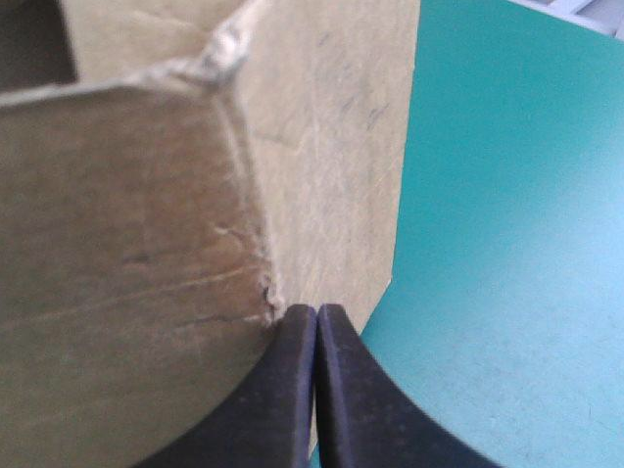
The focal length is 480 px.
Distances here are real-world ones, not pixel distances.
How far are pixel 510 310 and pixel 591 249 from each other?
7.8 centimetres

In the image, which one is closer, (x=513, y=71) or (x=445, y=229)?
(x=445, y=229)

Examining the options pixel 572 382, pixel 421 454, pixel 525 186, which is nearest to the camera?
pixel 421 454

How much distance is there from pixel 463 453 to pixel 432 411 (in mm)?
192

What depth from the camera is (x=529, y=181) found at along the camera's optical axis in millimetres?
352

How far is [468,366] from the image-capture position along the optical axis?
259 millimetres

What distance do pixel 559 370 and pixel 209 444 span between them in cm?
24.3

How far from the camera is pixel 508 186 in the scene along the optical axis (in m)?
0.350

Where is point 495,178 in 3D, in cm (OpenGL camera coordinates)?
(13.4, 4.1, -35.5)

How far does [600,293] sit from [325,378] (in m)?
0.258

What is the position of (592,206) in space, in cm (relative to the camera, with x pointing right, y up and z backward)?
(19.2, 1.9, -33.6)

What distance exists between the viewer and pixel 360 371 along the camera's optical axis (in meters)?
0.088

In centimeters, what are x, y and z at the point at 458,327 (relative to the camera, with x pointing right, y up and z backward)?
(8.2, -5.2, -27.4)

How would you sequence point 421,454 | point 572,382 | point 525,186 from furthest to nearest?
point 525,186 → point 572,382 → point 421,454

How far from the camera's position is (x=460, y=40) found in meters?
0.487

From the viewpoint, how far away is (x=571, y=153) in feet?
1.219

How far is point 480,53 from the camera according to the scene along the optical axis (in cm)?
47.1

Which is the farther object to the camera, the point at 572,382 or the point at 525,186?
the point at 525,186

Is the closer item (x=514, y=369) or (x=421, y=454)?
(x=421, y=454)

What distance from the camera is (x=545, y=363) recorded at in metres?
0.260

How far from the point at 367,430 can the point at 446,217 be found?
27.6 centimetres

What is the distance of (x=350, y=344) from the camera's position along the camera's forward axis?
98 millimetres

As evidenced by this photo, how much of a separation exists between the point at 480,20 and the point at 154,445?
531 millimetres
